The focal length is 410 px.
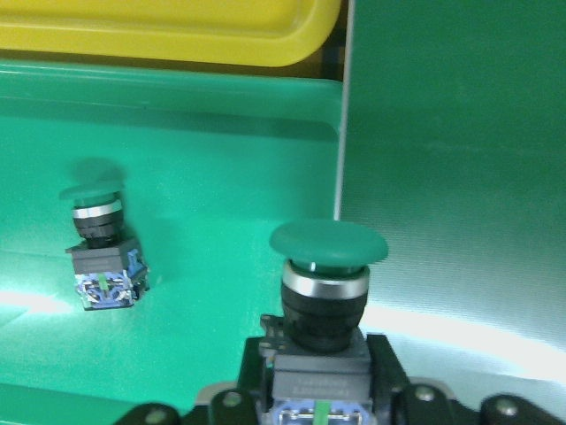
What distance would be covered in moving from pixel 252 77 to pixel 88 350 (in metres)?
0.224

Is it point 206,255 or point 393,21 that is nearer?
point 393,21

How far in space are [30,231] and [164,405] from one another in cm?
23.2

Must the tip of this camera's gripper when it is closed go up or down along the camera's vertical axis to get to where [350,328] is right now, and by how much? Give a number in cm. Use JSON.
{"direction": "up", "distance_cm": 1.9}

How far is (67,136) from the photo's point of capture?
0.273m

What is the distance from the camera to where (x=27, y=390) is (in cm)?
30.5

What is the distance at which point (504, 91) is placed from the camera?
180 mm

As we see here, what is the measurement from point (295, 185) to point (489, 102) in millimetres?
121

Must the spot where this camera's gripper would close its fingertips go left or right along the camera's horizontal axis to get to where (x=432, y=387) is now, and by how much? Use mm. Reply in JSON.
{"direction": "right", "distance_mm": 29}

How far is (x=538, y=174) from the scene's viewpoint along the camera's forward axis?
0.602 ft

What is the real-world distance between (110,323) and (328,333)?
213mm

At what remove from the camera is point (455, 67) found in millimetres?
181

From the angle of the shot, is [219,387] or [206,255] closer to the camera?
[219,387]

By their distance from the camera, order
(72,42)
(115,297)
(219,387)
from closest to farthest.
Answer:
(219,387) < (72,42) < (115,297)

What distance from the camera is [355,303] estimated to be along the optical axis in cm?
13.4

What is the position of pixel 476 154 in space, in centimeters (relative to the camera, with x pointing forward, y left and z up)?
(18.5, -8.6, 2.6)

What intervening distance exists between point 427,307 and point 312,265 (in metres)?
0.090

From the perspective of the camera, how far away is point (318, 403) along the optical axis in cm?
13.4

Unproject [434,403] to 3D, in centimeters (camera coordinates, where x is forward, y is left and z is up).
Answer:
(10.8, -3.9, -5.0)

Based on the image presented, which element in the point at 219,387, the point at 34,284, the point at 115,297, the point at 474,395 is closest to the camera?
the point at 219,387

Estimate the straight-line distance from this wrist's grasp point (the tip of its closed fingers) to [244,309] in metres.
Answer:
0.127

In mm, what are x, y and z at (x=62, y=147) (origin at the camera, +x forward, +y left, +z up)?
(274, 149, 44)

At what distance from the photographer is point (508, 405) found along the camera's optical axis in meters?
0.102

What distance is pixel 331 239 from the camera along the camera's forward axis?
0.468ft

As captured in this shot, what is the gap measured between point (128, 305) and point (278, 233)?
152mm

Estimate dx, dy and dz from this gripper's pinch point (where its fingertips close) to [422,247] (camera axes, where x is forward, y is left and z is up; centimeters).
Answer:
(3.4, -5.3, 4.1)

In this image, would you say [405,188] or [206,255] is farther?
[206,255]
